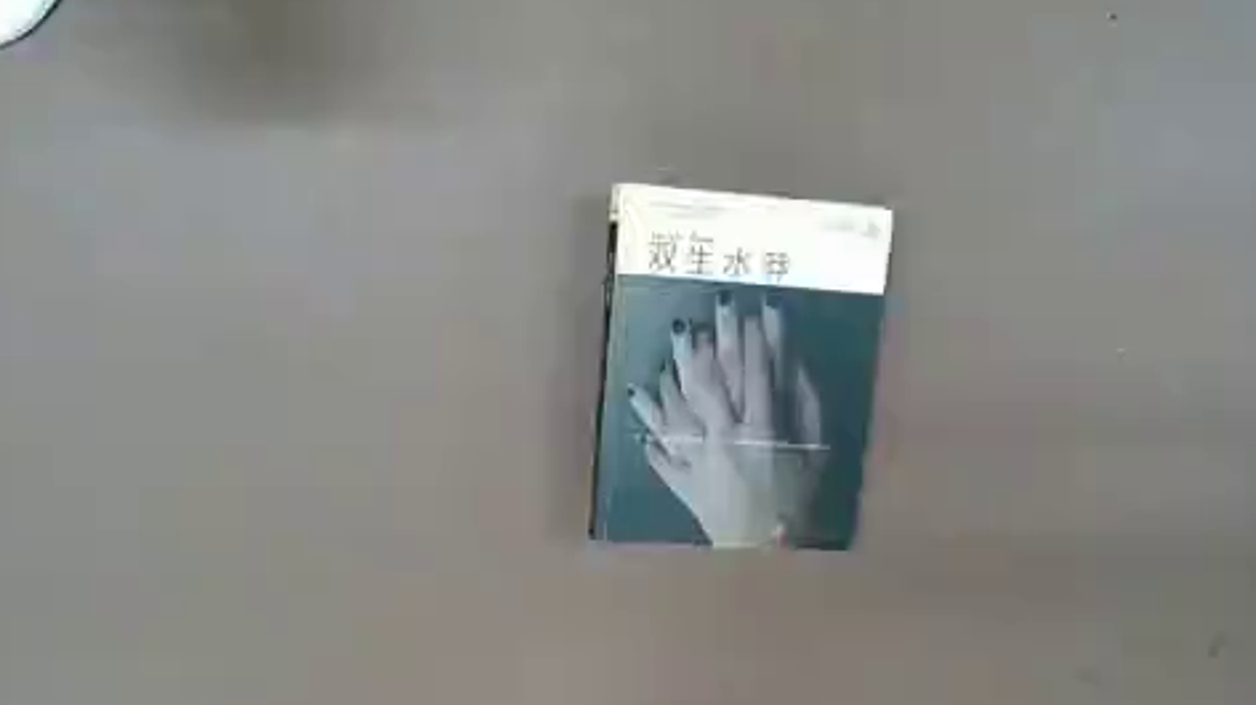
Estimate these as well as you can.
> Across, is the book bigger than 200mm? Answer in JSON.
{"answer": false}
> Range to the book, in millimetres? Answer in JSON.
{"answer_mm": 607}
